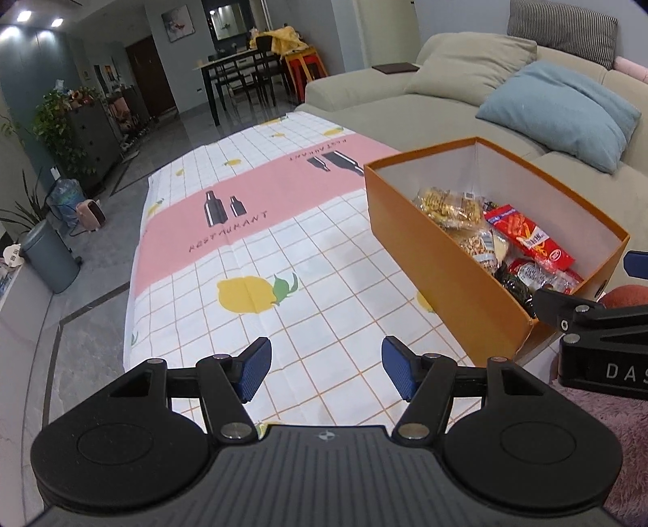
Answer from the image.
1. Which is farther away in this picture, point (191, 94) or point (101, 121)?
point (191, 94)
2. Which is farther away in this picture, point (490, 214) or point (419, 394)?
point (490, 214)
3. Which is farther away in this picture, point (526, 223) or point (237, 106)?
point (237, 106)
